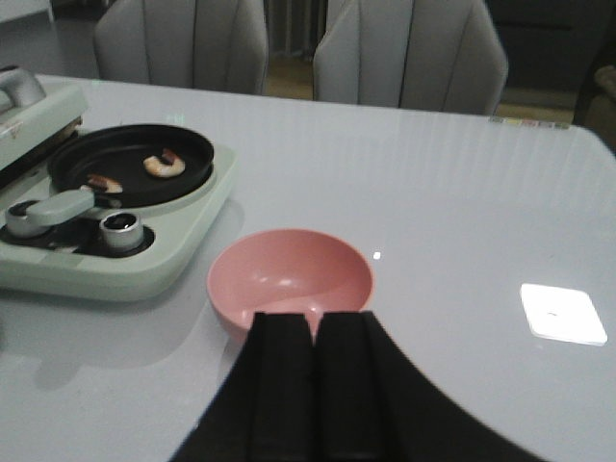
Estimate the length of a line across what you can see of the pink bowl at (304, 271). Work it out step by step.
Actual size ~ 13.2 cm
Edge pixels: (208, 290), (372, 275)
Size in the image = sqrt((372 - 208)**2 + (290 - 275)**2) = 165 px
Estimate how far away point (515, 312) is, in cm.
44.0
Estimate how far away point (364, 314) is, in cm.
11.0
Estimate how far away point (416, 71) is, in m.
1.283
